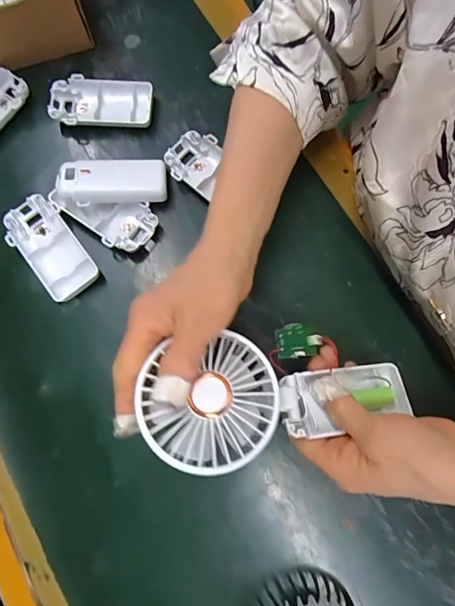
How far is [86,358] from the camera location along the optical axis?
33.1 cm

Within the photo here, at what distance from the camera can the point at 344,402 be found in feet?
0.82

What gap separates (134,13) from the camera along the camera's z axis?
41.5cm

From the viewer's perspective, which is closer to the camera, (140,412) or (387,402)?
(140,412)

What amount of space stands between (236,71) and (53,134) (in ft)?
0.65

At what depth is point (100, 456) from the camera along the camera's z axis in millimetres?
308

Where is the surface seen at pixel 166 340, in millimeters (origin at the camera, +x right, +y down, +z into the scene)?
(-38, 24, 247)

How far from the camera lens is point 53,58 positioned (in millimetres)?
397

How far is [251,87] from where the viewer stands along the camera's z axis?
280 millimetres

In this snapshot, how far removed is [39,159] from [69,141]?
3.4 centimetres

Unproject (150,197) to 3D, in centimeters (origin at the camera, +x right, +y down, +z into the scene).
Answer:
(-6.7, -9.2, 34.5)

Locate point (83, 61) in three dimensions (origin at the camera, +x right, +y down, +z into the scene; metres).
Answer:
(-0.147, -0.246, 0.403)

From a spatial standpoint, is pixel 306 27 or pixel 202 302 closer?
pixel 202 302

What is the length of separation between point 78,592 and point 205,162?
14.37 inches

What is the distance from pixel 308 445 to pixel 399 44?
260mm

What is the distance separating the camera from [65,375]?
325 millimetres

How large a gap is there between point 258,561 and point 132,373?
0.18m

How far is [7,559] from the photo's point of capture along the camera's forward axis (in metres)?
0.29

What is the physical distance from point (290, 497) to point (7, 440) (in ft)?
0.74

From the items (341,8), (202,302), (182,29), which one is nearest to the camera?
(202,302)

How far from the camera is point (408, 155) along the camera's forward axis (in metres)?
0.24

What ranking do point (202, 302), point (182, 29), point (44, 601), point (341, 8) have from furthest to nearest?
point (182, 29)
point (44, 601)
point (341, 8)
point (202, 302)

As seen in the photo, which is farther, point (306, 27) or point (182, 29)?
point (182, 29)
